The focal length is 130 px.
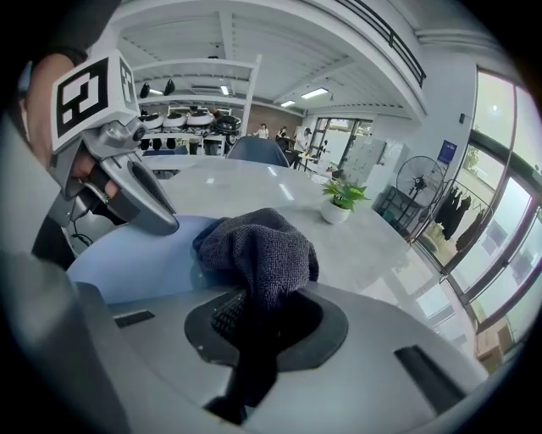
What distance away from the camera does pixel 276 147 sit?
0.871 meters

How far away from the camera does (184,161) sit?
1.383 meters

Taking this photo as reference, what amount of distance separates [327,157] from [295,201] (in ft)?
17.605

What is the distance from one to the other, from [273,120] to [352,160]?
4107 millimetres

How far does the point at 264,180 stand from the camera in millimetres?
381

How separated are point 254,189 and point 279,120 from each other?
640.5 cm

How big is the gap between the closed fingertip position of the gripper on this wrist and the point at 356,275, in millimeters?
152

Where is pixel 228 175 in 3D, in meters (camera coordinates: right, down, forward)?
(-0.128, -0.109, 0.355)

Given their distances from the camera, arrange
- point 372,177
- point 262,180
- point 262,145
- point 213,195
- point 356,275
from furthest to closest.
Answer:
point 372,177 > point 262,145 > point 262,180 > point 213,195 > point 356,275

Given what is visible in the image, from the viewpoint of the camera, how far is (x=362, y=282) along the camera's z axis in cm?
15.0

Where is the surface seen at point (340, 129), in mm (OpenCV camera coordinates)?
(2649, -3193, 3969)

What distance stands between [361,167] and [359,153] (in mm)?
411

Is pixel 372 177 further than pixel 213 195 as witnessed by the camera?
Yes

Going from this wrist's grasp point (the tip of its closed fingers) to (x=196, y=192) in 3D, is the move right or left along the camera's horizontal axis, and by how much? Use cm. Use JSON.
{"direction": "left", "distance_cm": 15.4}

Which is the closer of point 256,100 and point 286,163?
point 286,163

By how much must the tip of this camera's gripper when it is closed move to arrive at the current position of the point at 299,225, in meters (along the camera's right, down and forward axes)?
(0.059, -0.028, 0.125)

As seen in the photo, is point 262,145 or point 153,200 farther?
point 262,145

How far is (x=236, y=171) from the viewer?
395 mm

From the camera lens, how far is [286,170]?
0.533m

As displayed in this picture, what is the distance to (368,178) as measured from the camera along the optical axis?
8.178 feet

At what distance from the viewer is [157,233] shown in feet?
0.390

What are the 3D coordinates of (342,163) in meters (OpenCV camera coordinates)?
(2.559, -1.787, 4.047)

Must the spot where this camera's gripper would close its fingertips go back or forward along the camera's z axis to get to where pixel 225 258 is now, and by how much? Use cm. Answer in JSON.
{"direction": "back", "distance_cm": 2.0}

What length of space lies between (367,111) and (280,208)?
4.781 m

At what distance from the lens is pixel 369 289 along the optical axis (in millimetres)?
141

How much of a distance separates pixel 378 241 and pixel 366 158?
3.394 meters

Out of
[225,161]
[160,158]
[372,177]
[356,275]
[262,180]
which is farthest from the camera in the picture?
[372,177]
